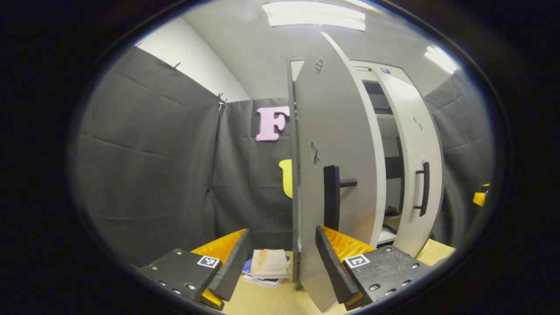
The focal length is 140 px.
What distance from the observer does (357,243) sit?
86 millimetres

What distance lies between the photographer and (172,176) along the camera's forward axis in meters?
0.676

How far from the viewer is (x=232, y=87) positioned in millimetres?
2070

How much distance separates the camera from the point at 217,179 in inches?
40.20

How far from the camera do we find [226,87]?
6.168 feet

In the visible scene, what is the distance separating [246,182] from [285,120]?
655mm

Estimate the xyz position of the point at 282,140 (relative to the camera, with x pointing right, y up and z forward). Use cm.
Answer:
(2.8, 17.7, 110.6)

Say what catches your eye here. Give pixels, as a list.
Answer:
- tall grey shoe cabinet [396,131]
- wooden floor [262,302]

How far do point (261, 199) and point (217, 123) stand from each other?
86.2 cm

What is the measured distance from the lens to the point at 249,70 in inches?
81.59

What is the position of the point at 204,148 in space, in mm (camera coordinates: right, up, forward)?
(-587, 99, 979)

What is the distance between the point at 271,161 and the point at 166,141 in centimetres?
77.6

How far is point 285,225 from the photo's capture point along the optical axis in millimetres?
945

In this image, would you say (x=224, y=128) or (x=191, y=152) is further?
(x=224, y=128)

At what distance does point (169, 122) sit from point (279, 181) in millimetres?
919

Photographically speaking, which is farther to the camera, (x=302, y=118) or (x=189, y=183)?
(x=189, y=183)

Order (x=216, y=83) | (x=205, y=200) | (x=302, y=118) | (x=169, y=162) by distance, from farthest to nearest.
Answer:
(x=216, y=83) > (x=205, y=200) > (x=169, y=162) > (x=302, y=118)

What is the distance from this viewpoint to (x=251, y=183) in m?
1.027
